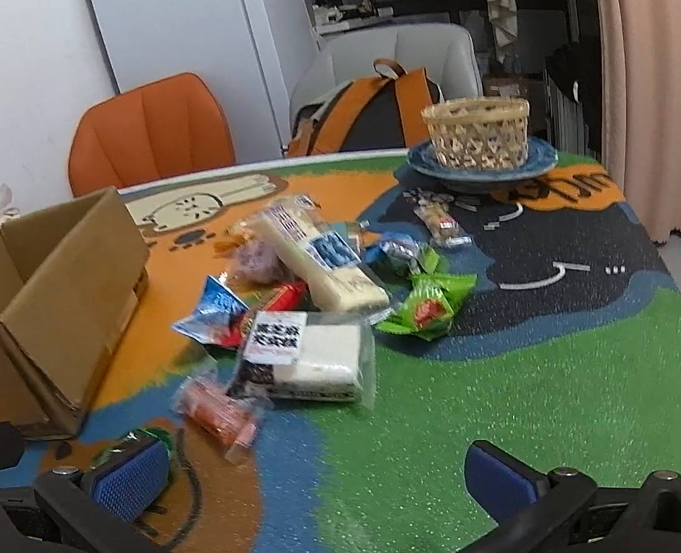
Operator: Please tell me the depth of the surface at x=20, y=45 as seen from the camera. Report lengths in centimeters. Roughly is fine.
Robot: That's 93cm.
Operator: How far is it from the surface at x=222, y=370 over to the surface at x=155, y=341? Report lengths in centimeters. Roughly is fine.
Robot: Around 8cm.
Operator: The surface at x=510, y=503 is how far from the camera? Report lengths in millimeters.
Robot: It's 94mm away.
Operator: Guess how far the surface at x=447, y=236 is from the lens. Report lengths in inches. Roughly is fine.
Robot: 15in from the camera.
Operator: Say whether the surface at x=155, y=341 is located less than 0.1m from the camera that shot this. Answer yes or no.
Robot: no
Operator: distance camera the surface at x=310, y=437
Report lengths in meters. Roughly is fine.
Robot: Estimated at 0.24m.
